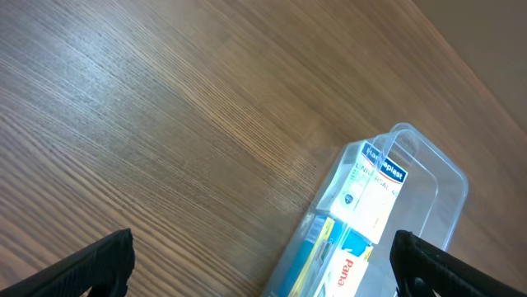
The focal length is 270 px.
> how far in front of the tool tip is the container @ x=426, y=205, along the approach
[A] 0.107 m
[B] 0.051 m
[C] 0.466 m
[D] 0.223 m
D
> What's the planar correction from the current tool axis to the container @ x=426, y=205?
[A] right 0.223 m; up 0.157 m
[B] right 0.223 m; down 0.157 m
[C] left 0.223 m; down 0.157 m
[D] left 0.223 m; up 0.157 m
B
